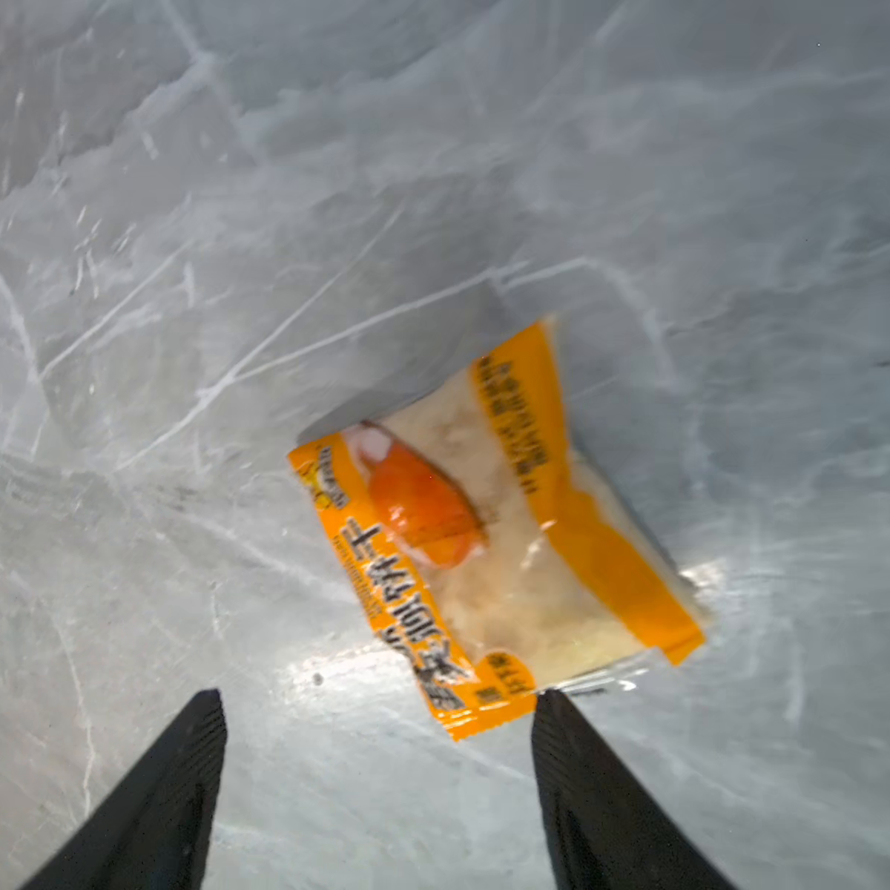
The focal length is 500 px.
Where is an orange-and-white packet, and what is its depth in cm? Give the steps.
Position in the image: (515, 585)
Edges: (422, 398), (568, 679)
Size in pixels = sqrt((568 - 422)^2 + (679 - 398)^2) = 317 px
True size ≈ 6.9 cm
Distance = focal length * true size / size in pixels = 500 * 6.9 / 317 = 10.9 cm
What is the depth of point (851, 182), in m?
0.102
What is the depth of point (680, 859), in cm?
5.8
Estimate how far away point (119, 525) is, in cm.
17.0
